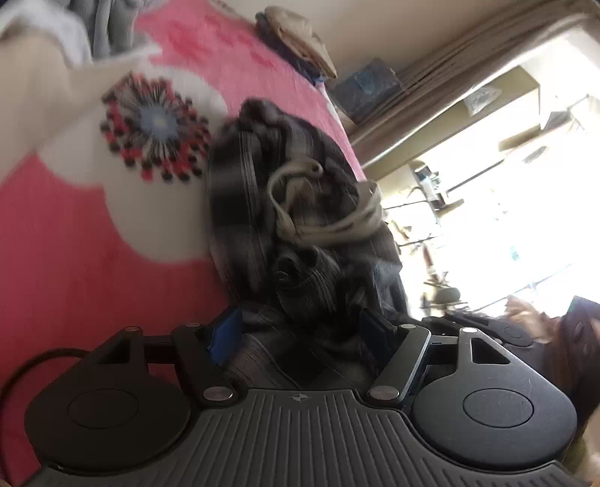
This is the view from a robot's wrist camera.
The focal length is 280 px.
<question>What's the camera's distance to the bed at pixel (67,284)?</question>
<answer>About 0.113 meters.</answer>
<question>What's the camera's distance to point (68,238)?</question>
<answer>About 0.122 meters.</answer>
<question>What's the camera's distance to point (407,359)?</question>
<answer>About 0.079 meters.</answer>
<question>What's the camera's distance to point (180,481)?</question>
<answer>About 0.036 meters.</answer>
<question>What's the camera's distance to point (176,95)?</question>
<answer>About 0.239 meters.</answer>
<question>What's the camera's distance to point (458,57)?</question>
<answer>About 1.135 meters.</answer>
